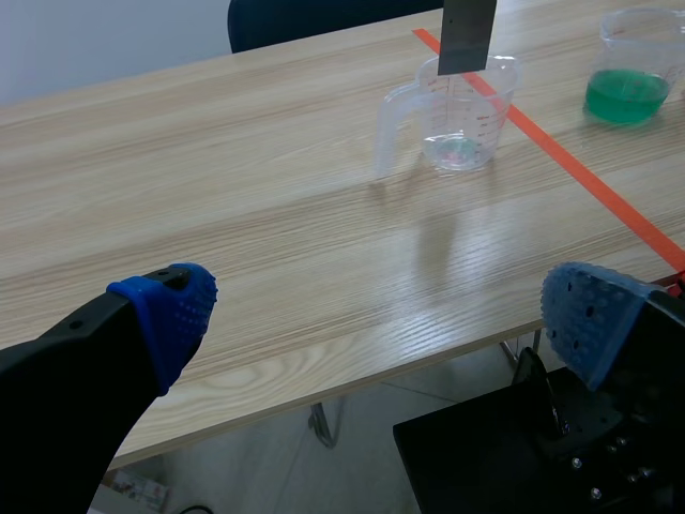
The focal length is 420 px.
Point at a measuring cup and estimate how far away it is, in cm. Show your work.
Pixel: (462, 107)
Edges: (378, 117), (506, 115)
Span in pixels = √((506 - 378)² + (117 - 115)²) = 128 px
Actual span ≈ 11.7 cm
Distance = focal length · actual span / span in pixels = 420 · 11.7 / 128 = 38.4 cm
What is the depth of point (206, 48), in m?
0.970
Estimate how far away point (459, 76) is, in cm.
41.5
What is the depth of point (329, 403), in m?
1.038
